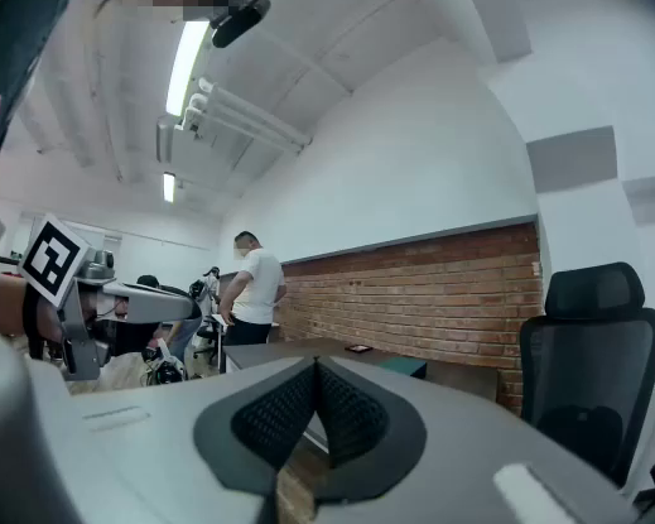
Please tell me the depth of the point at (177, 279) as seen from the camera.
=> About 387.0 cm.
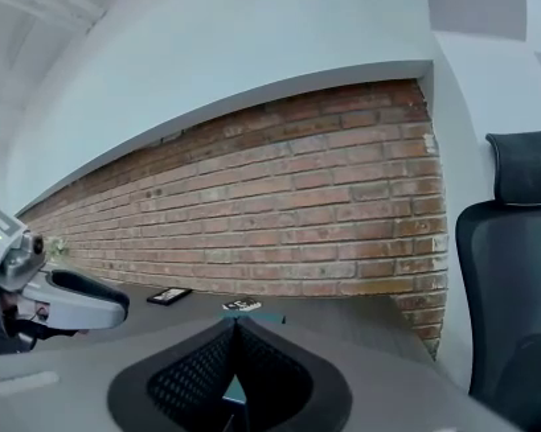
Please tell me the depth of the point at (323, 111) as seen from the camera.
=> About 60.8 cm.
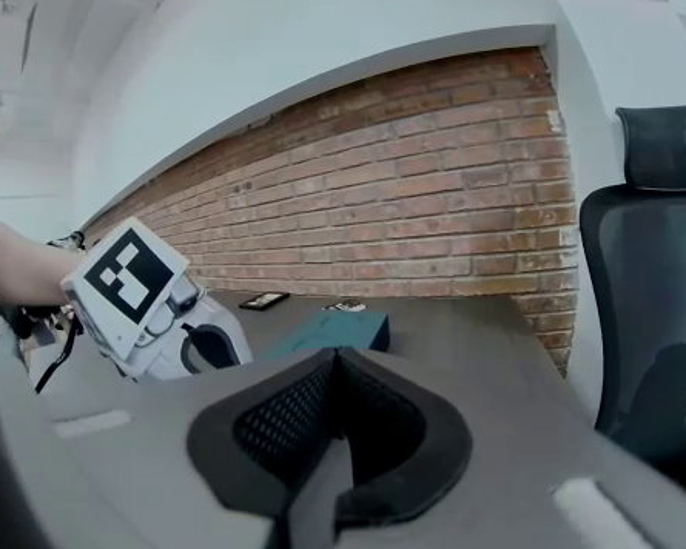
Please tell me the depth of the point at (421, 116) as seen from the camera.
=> About 52.0 cm.
